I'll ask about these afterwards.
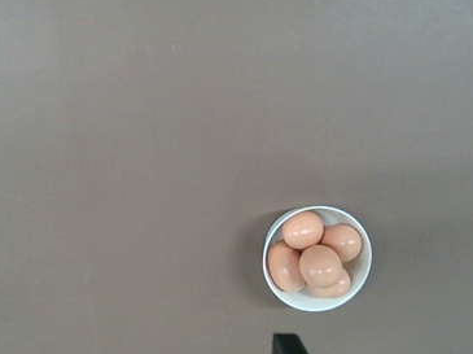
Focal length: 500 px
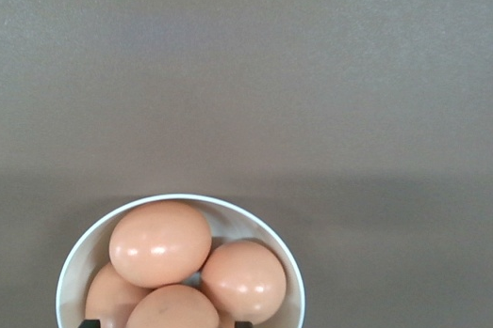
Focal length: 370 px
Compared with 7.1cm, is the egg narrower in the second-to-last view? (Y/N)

Y

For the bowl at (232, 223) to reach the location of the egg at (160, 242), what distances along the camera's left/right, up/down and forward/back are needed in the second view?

3.5cm left; 0.8cm down; 2.8cm back

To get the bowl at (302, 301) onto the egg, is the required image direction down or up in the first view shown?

up

